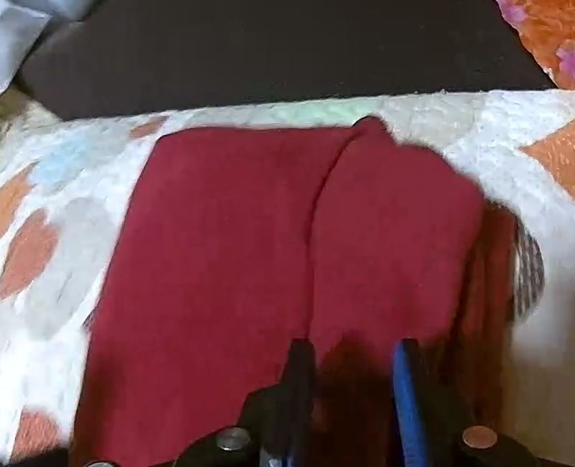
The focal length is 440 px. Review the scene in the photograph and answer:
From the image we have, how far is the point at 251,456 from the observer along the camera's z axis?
0.274 ft

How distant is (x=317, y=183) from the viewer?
0.684 feet

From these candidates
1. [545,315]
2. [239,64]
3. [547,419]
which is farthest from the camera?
[239,64]

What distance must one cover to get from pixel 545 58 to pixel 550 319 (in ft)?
0.652

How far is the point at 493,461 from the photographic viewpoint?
0.071 m

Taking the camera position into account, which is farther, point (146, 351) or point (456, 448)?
point (146, 351)

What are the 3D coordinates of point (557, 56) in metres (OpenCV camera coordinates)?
(0.189, -0.130, 0.256)

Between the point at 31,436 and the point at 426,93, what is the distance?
1.291 ft

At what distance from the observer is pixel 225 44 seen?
36.7cm

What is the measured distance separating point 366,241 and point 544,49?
0.699 feet

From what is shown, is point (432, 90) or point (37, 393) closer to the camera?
point (37, 393)

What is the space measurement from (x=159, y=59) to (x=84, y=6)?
4.95 inches

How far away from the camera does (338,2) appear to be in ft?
0.973

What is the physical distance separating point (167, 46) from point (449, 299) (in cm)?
36.3

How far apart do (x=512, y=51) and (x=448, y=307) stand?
0.714 feet

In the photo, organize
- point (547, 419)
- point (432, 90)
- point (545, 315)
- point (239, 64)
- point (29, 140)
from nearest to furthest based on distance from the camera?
point (547, 419) → point (545, 315) → point (432, 90) → point (239, 64) → point (29, 140)

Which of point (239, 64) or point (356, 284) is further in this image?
point (239, 64)

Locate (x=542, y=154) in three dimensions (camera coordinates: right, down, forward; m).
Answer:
(0.154, -0.049, 0.235)

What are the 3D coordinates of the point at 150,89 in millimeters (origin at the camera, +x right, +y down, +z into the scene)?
(-151, -154, 446)

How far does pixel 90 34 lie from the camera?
0.435m

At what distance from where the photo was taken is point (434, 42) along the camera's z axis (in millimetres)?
290

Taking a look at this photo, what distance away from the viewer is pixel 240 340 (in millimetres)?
187

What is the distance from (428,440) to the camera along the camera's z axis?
8.4 cm
